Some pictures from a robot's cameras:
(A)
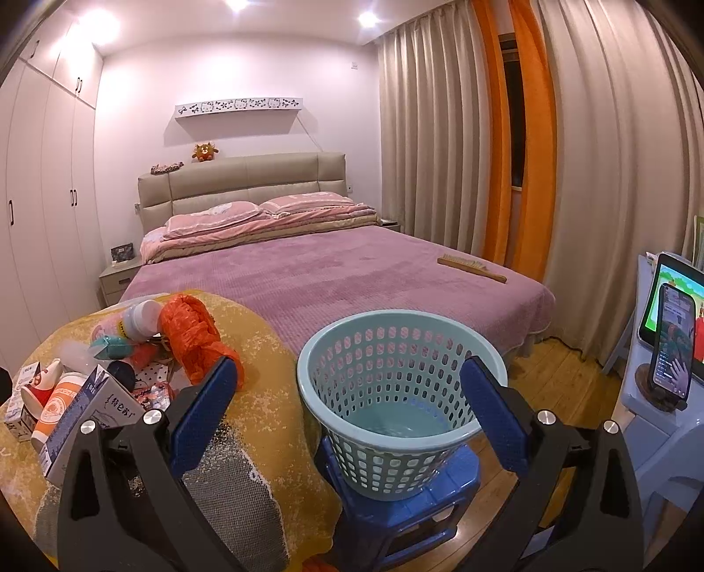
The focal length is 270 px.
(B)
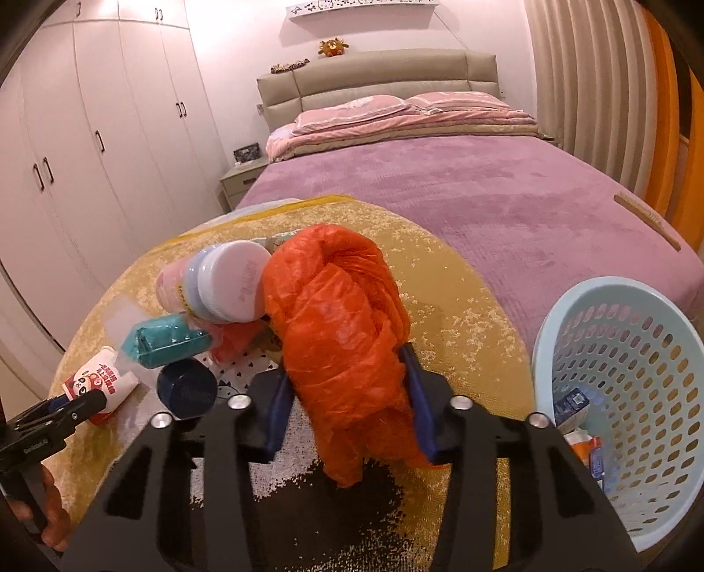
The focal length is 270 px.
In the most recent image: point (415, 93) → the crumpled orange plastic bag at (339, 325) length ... 212.2 cm
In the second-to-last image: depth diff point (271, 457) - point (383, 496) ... -14.0 cm
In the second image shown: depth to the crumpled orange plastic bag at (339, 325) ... 9.0 cm
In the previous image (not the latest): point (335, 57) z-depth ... 209.6 cm
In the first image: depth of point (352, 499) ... 34.9 cm
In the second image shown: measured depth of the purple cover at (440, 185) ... 78.2 cm
